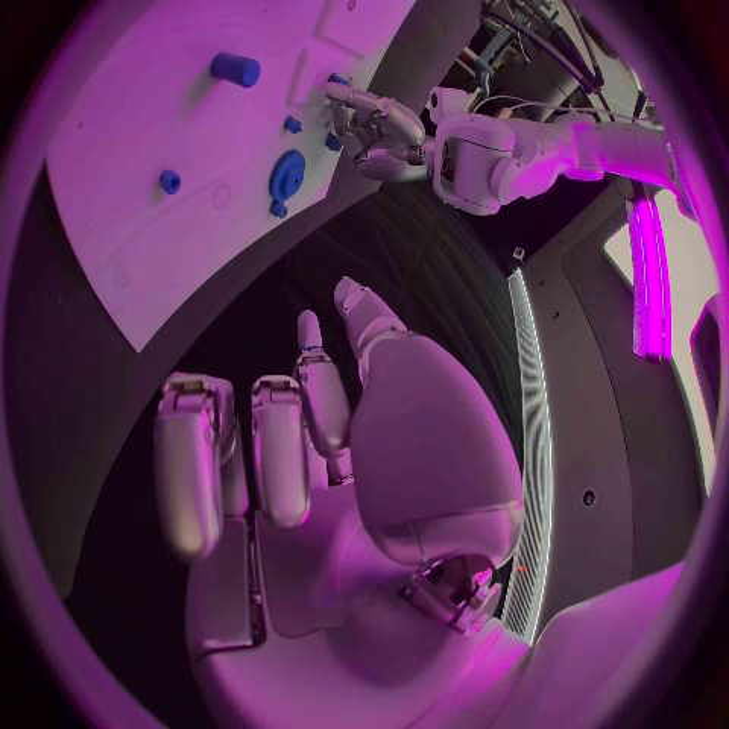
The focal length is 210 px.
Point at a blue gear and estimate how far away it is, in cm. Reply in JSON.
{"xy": [287, 175], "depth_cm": 21.1}
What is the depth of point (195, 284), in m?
0.197
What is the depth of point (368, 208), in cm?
93.7
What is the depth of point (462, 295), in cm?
125.2
